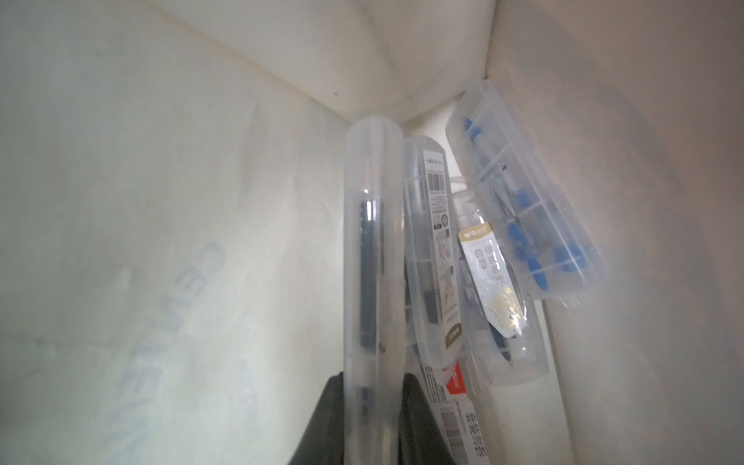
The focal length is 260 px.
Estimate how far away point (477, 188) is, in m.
0.172
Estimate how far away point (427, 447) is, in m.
0.062
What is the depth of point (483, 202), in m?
0.170
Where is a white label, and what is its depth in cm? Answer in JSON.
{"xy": [484, 257], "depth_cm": 17.0}
